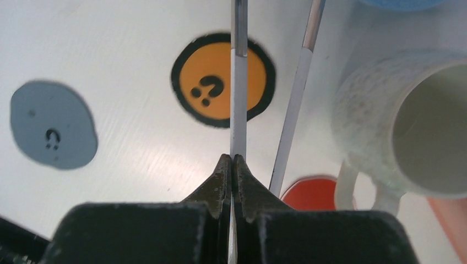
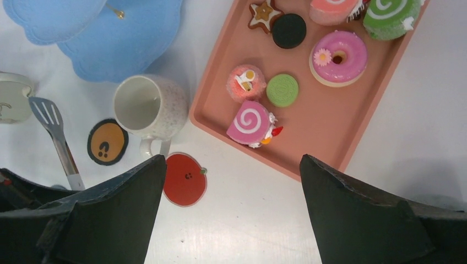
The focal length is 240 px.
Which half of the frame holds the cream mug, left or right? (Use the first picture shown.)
Right
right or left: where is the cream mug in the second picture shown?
Left
